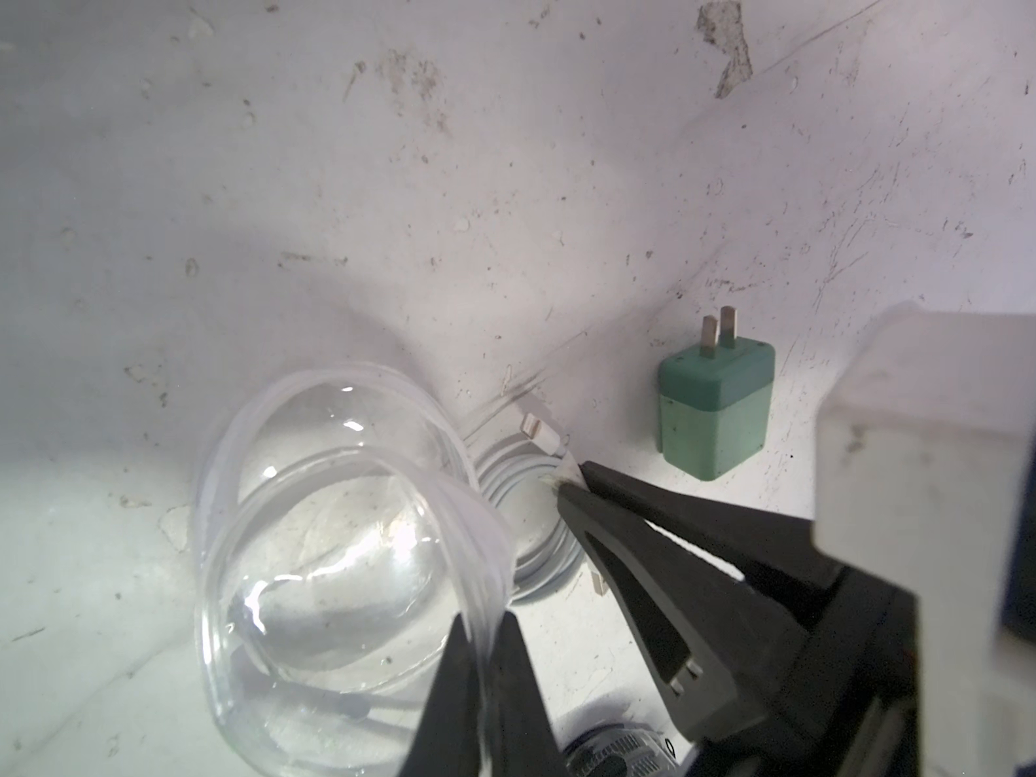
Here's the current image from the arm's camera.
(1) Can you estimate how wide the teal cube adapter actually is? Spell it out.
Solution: forty-four millimetres
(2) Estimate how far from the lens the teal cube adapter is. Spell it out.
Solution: one hundred sixty-three millimetres
